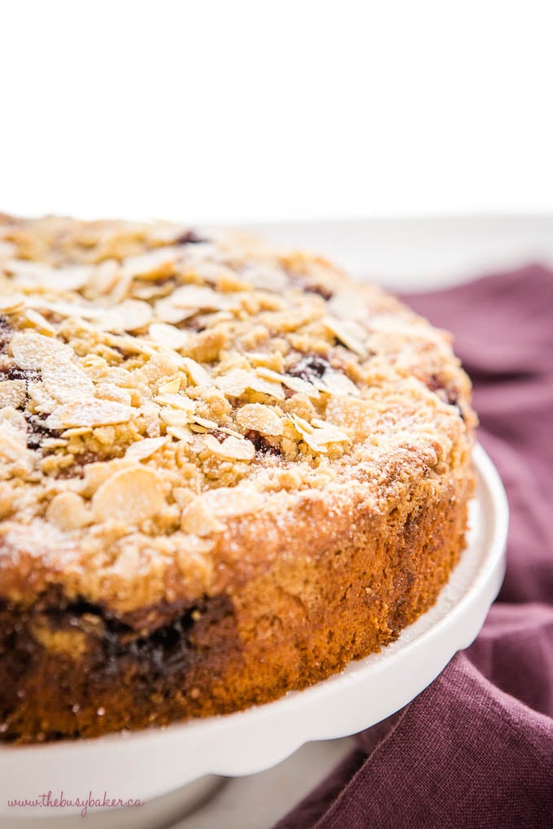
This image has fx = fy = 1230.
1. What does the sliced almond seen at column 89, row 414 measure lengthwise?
About 1.9 cm.
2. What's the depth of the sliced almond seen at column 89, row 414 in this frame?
That's 26.7 cm.
